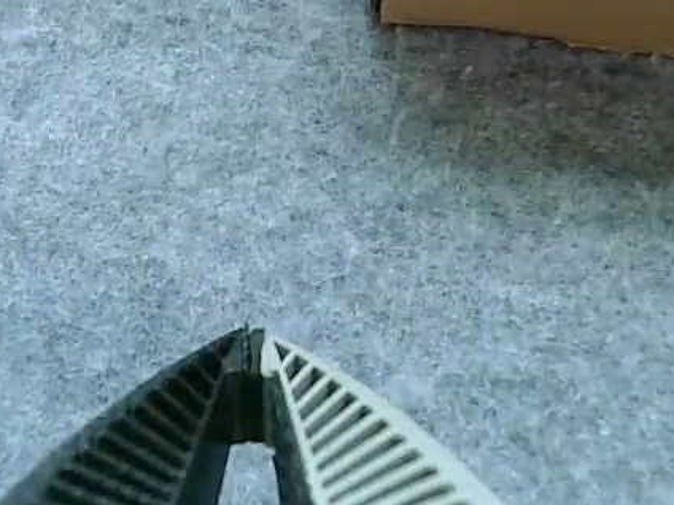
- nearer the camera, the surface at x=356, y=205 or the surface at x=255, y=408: surface at x=255, y=408
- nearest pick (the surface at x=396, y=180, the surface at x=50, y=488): surface at x=50, y=488
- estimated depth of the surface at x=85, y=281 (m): 0.162
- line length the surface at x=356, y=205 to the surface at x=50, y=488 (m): 0.102
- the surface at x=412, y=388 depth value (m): 0.159
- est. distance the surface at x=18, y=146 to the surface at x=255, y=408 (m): 0.097
